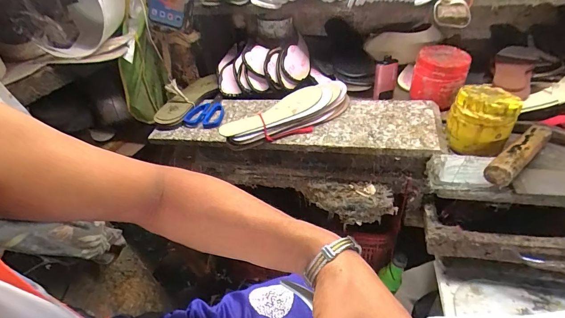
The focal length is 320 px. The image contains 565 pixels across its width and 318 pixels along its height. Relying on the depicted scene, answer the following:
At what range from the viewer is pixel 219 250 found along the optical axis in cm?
35.8

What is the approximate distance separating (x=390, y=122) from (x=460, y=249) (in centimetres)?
24.8

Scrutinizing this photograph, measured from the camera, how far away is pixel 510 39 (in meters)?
0.891

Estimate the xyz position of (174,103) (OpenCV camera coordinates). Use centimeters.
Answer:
(-24.8, -12.8, 72.6)

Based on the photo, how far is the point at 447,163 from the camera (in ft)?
1.698

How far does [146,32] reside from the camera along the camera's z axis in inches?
27.38

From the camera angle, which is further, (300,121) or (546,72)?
(546,72)

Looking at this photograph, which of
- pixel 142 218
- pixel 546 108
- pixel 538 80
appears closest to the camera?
pixel 142 218

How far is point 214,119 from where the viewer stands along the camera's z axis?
0.684 metres

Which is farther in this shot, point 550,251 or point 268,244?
point 550,251

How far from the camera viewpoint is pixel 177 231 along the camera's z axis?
1.197ft

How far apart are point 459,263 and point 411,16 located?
26.95 inches

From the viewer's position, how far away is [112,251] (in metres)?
0.712

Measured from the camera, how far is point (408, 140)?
55.6 cm

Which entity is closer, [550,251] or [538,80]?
[550,251]

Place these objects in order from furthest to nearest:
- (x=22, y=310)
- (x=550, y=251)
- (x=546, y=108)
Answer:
(x=546, y=108), (x=550, y=251), (x=22, y=310)

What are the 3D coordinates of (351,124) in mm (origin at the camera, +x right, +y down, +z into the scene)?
(134, -68, 616)

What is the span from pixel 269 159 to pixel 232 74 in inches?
9.70

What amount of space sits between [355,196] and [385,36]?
1.356 feet

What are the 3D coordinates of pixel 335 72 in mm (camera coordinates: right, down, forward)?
(125, -205, 753)

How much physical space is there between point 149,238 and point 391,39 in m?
0.976

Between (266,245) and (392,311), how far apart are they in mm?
131

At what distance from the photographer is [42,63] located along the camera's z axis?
2.044 feet
